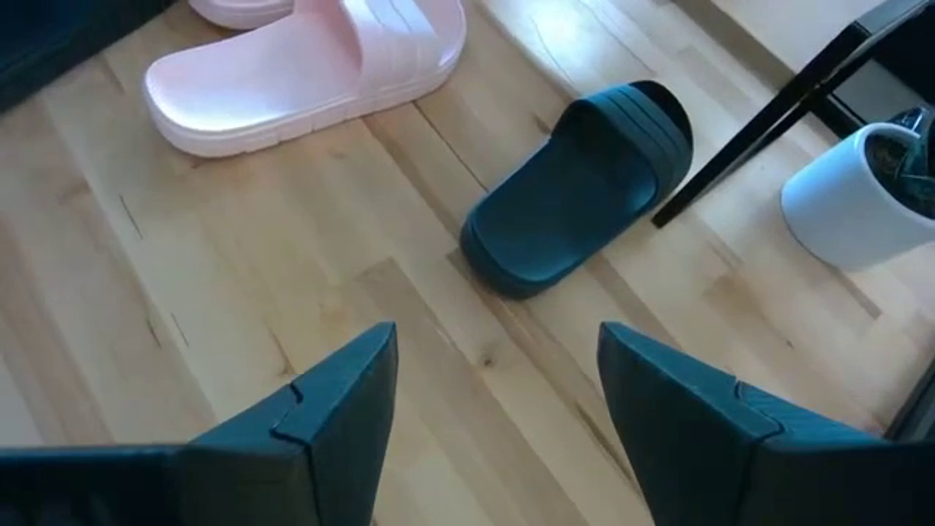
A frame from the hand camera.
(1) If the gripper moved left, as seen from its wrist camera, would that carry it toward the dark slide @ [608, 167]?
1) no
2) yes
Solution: 1
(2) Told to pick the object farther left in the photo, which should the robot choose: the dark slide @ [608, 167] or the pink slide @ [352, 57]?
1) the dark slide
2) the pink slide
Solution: 2
